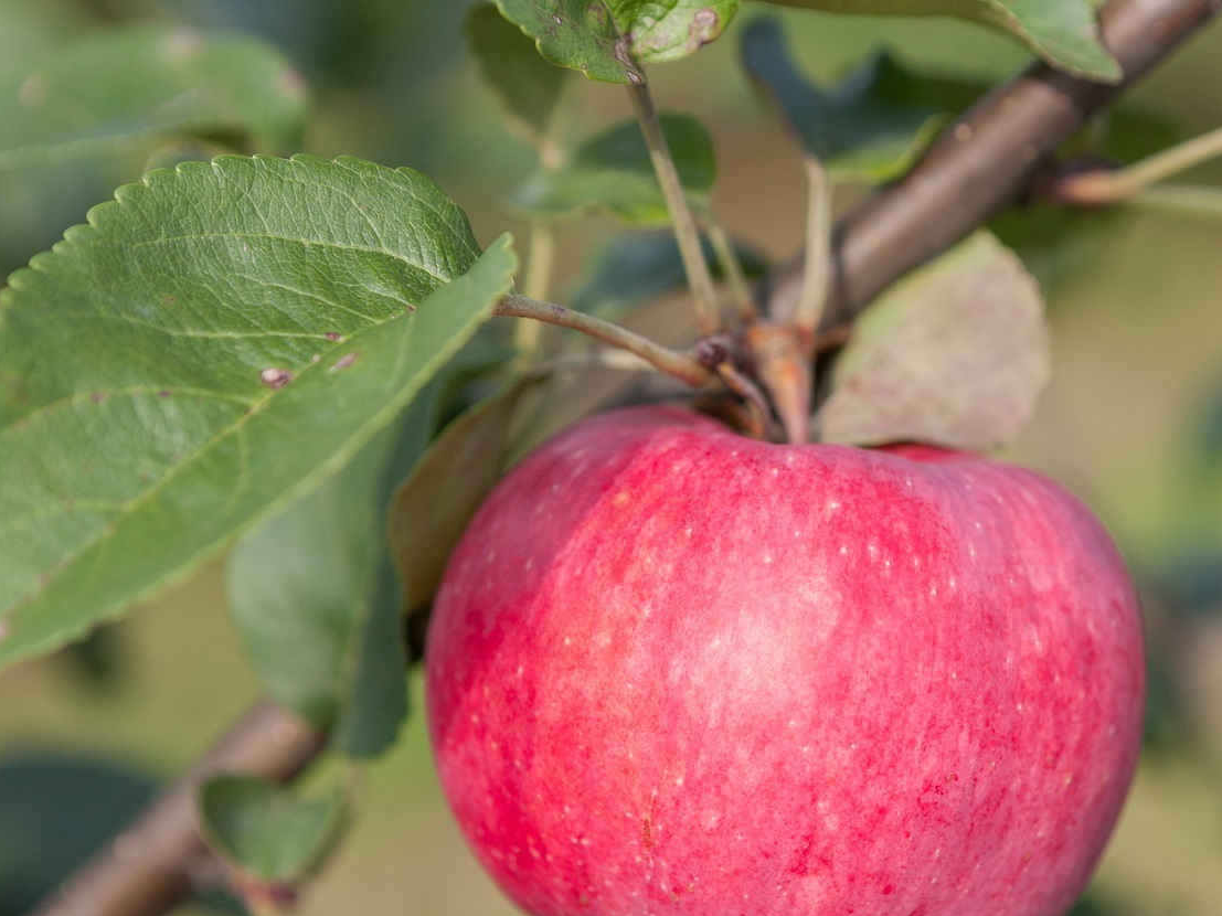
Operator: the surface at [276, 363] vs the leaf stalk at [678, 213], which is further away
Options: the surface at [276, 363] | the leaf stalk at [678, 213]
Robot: the leaf stalk at [678, 213]
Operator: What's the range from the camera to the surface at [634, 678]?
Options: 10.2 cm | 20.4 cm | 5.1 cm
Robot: 20.4 cm
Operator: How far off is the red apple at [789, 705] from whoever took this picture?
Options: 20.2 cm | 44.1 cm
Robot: 20.2 cm
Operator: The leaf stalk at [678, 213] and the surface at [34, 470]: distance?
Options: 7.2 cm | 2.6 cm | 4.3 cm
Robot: 7.2 cm
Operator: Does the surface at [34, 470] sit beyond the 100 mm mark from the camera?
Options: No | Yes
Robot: Yes
